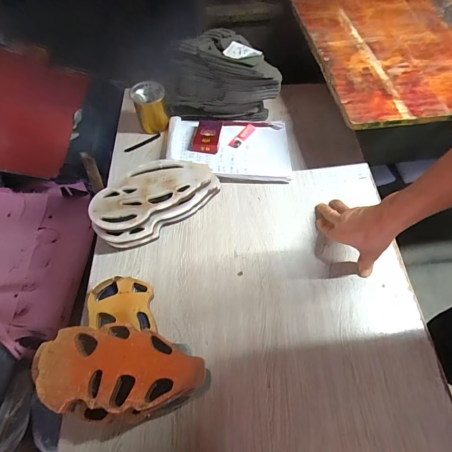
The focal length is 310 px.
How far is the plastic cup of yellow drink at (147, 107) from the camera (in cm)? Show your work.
Edges: (143, 81), (160, 133)
True size ≈ 12.8 cm
Size in the image = √((160 - 143)² + (133 - 81)²) = 55 px
Depth = focal length · true size / size in the image = 310 · 12.8 / 55 = 72.1 cm
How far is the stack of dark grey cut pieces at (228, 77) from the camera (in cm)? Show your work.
Edges: (167, 75), (281, 75)
True size ≈ 27.0 cm
Size in the image = 281 - 167 = 114 px
Depth = focal length · true size / size in the image = 310 · 27.0 / 114 = 73.4 cm
